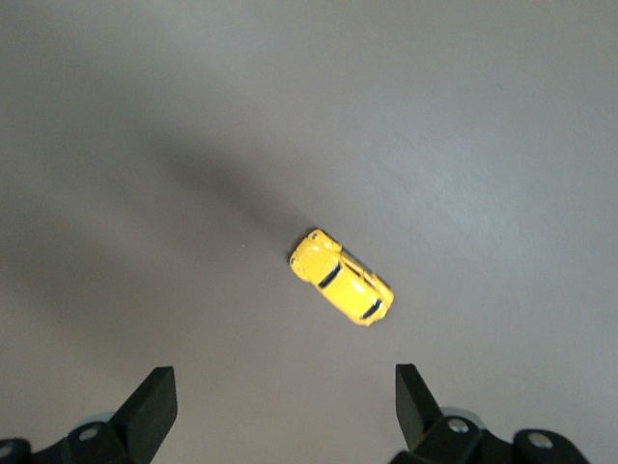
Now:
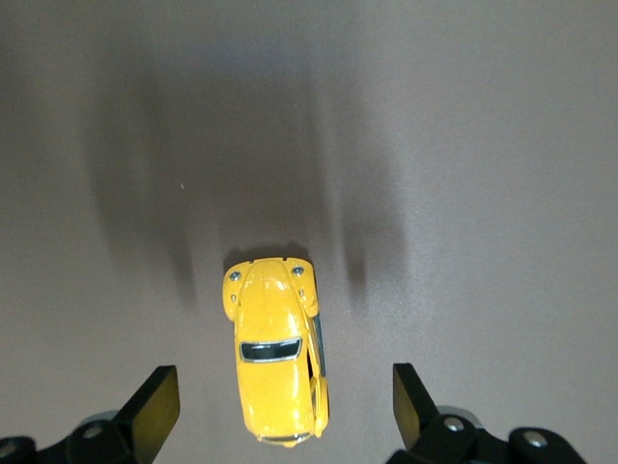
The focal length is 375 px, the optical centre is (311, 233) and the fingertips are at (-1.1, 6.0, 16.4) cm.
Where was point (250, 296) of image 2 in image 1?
[306, 263]
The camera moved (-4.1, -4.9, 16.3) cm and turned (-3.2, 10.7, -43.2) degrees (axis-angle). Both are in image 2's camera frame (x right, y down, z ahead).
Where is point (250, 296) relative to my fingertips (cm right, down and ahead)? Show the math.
In image 1: (306, 263)
Lens distortion: small
With the camera's turn undone = (306, 263) rotated by (3.2, -10.7, 43.2) degrees = (229, 207)
Shift in y = 207 - 296 = -89 px
Pixels from centre = 207 - 233 = -26 px
Depth = (focal length * move down - pixels from centre * move ahead) / shift = (375 * (-4.9) - (-26) * 16.3) / (-89) = (-1837.5 - (-423.8)) / (-89) = -1413.7 / (-89) = 15.9 cm
Right of the camera = (x - centre x) * depth / focal length = (250 - 311) * 15.9 / 375 = -2.6 cm
Down from the camera = (y - centre y) * depth / focal length = (296 - 233) * 15.9 / 375 = 2.7 cm
Offset = (right, down, depth) - fingertips = (-2.6, 2.7, 15.9) - (-1.1, 6.0, 16.4) = (-1.5, -3.3, -0.5) cm
Between the fingers? no
